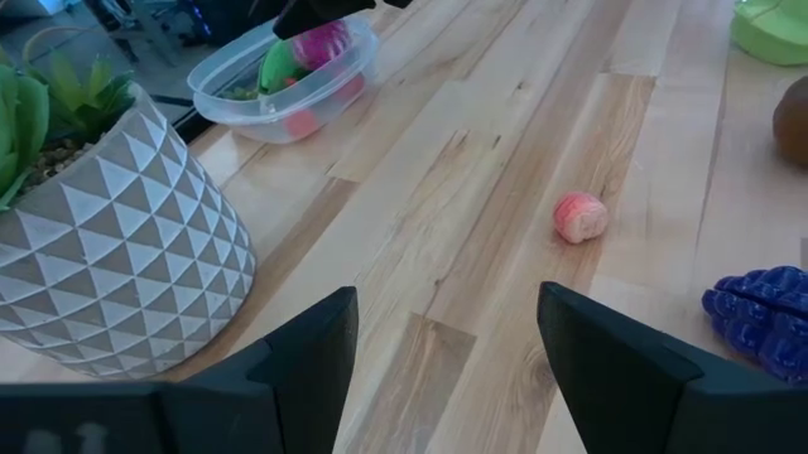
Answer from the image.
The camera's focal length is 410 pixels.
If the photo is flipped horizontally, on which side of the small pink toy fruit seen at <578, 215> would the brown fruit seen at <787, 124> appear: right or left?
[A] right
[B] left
B
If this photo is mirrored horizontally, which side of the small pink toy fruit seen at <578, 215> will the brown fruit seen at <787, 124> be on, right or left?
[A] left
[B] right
A
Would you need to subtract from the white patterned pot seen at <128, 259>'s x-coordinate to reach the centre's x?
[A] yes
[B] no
B
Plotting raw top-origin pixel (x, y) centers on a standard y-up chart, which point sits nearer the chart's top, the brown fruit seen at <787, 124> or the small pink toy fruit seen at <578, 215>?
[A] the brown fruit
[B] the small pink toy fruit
B
